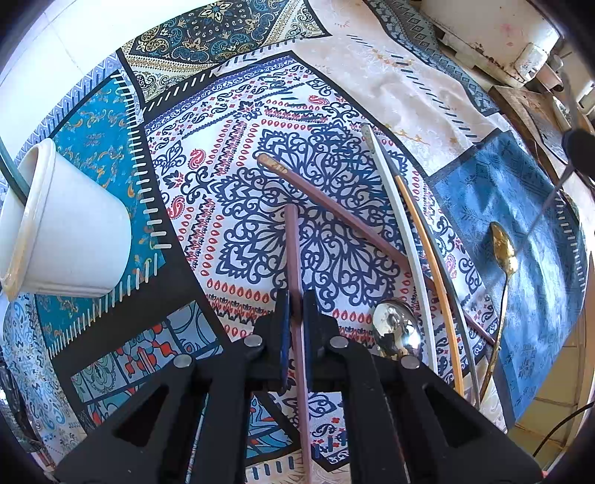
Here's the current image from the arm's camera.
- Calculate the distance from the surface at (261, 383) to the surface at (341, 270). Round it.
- About 8 cm.
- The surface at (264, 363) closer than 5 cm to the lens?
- No.
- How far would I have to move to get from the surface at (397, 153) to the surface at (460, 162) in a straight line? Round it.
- About 7 cm.
